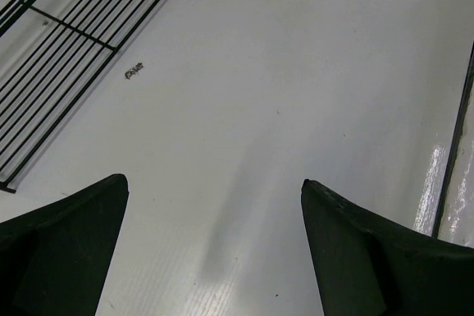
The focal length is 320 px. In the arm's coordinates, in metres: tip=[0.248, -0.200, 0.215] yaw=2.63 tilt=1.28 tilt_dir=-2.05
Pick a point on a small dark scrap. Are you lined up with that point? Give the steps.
Small dark scrap: pixel (129, 73)
Spot straight below the gripper: (240, 238)
Gap right in the image ≈ -0.142 m
Gap up in the image ≈ 0.207 m
Image right, in the arm's axes = (cos(yaw), sin(yaw)) = (cos(2.63), sin(2.63)) = (-0.872, 0.490)
Image up, in the arm's axes = (-sin(yaw), cos(yaw)) = (-0.490, -0.872)
Move = gap right · image right + gap up · image up = -0.142 · (-0.872, 0.490) + 0.207 · (-0.490, -0.872) = (0.022, -0.250) m
Target = tip + move = (0.248, -0.200) + (0.022, -0.250) = (0.270, -0.450) m
Distance to move = √(0.022² + (-0.250)²) = 0.251 m
Lined up (within 0.02 m)? 0.251 ≥ 0.02, so no
